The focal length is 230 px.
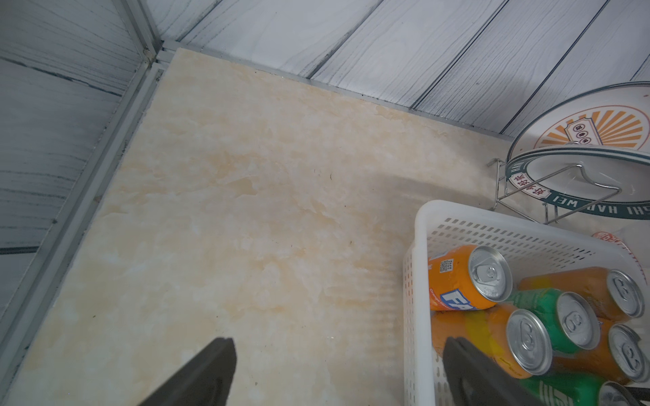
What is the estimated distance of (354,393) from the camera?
0.27 meters

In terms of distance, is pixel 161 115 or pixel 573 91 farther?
pixel 573 91

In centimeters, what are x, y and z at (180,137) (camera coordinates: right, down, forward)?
(-21.8, -9.9, 32.8)

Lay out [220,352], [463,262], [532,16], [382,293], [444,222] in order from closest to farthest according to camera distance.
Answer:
1. [220,352]
2. [463,262]
3. [444,222]
4. [382,293]
5. [532,16]

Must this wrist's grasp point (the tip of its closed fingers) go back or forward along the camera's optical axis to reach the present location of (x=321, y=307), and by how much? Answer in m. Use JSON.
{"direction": "forward", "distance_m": 0.197}

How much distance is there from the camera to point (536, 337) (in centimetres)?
22.0

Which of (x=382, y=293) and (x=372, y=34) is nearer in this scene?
(x=382, y=293)

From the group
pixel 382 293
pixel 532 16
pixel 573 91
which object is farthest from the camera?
pixel 573 91

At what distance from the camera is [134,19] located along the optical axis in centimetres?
34.7

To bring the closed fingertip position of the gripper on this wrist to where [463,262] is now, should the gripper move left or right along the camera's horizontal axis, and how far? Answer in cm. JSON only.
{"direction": "right", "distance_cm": 13.4}

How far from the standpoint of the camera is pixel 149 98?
343 millimetres

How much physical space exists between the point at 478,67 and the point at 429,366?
469mm

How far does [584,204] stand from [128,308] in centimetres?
64.4

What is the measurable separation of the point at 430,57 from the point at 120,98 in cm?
51.2

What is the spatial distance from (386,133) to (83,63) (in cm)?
45.1

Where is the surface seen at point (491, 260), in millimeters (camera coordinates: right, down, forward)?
(168, 48, 237)

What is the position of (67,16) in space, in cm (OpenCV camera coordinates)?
(-31.5, -21.9, 27.3)

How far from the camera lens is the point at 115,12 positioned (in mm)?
327

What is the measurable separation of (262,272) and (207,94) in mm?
283

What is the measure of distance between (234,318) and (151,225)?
0.15 m

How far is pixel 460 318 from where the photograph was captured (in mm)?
260

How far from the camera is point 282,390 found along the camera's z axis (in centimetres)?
25.2

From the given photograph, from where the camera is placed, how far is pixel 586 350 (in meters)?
0.23

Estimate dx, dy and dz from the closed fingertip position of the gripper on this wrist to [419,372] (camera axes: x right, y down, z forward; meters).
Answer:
(0.075, 0.079, 0.100)

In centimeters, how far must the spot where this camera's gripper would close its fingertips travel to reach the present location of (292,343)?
20.5

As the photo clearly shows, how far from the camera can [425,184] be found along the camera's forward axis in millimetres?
409
